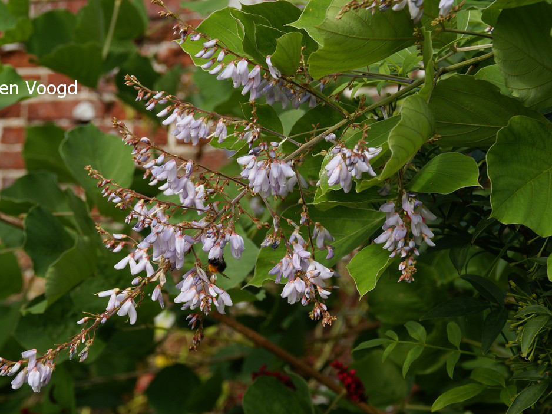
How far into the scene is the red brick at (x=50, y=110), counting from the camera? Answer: Roughly 3.96m
